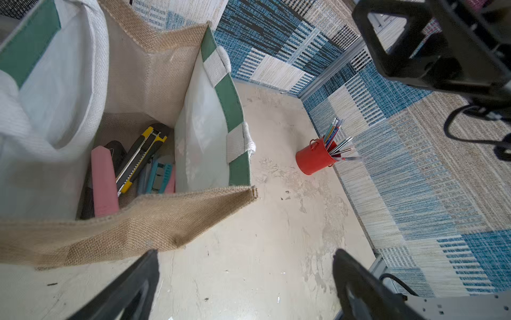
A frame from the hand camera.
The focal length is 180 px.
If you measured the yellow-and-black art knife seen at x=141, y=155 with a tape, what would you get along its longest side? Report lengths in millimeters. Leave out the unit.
135
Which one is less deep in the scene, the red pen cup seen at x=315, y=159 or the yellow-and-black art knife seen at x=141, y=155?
yellow-and-black art knife
